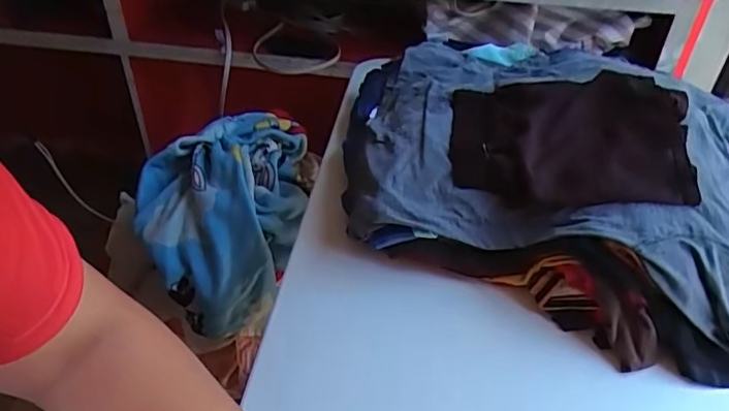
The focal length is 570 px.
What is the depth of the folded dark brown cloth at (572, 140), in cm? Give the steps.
Edges: (449, 144), (684, 136)
Actual size ~ 31.7 cm
Size in pixels = sqrt((684 - 449)**2 + (144 - 136)**2) = 235 px
Depth = focal length * actual size / size in pixels = 570 * 31.7 / 235 = 76.9 cm
